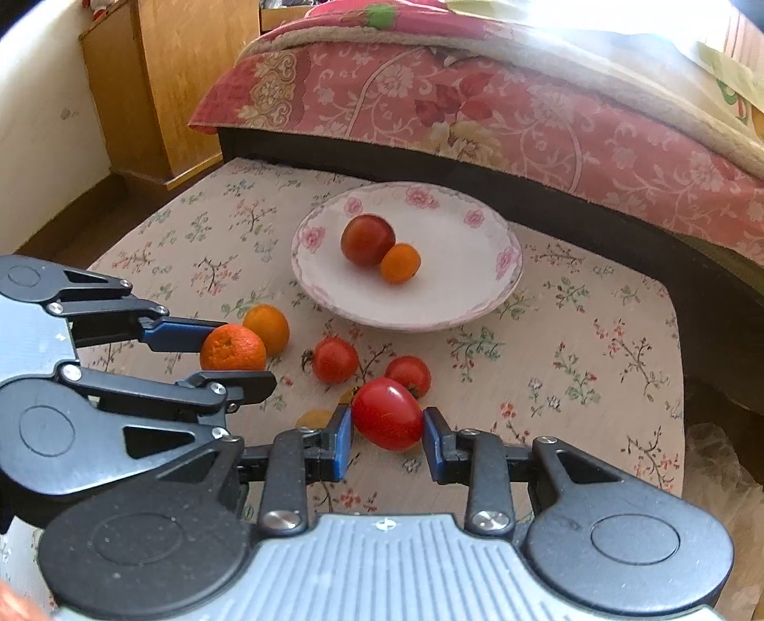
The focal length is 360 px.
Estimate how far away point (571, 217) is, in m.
0.302
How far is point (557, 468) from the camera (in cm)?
7.2
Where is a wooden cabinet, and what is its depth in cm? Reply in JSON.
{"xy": [191, 72], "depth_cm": 57.1}
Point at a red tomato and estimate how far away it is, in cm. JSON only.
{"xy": [388, 413], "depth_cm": 13.4}
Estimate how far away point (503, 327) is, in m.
0.256
